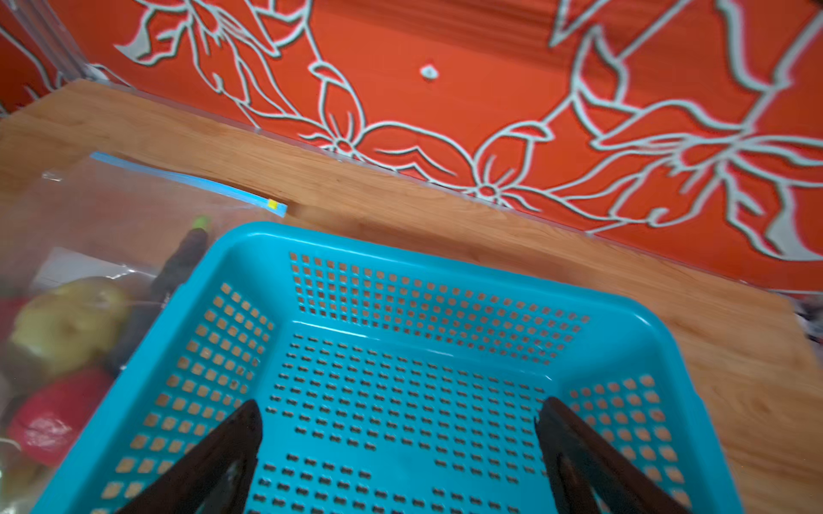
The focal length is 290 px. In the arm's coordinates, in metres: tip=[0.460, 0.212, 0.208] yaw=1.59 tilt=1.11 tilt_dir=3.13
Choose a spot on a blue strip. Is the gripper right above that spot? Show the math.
Blue strip: at (198, 183)
Where the gripper would land: (386, 453)
Error right in the image ~ -0.242 m
Error up in the image ~ 0.263 m
Image right, in the arm's axes = (cos(yaw), sin(yaw)) = (cos(1.59), sin(1.59)) = (-0.019, 1.000)
Image up, in the arm's axes = (-sin(yaw), cos(yaw)) = (-1.000, -0.019)
Move = error right * image right + error up * image up = -0.242 * (-0.019, 1.000) + 0.263 * (-1.000, -0.019) = (-0.258, -0.247) m
New position = tip + move = (0.460, 0.212) + (-0.258, -0.247) = (0.202, -0.035) m
Length of the move = sqrt((-0.258)**2 + (-0.247)**2) = 0.357 m
Lined up (within 0.02 m)? 0.357 >= 0.02, so no
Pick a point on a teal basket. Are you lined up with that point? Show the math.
Teal basket: at (398, 357)
Where the gripper would land: (386, 453)
Error right in the image ~ 0.009 m
Error up in the image ~ 0.075 m
Image right, in the arm's axes = (cos(yaw), sin(yaw)) = (cos(1.59), sin(1.59)) = (-0.019, 1.000)
Image up, in the arm's axes = (-sin(yaw), cos(yaw)) = (-1.000, -0.019)
Move = error right * image right + error up * image up = 0.009 * (-0.019, 1.000) + 0.075 * (-1.000, -0.019) = (-0.075, 0.008) m
New position = tip + move = (0.460, 0.212) + (-0.075, 0.008) = (0.385, 0.220) m
Length of the move = sqrt((-0.075)**2 + 0.008**2) = 0.075 m
Lined up (within 0.02 m)? 0.075 >= 0.02, so no
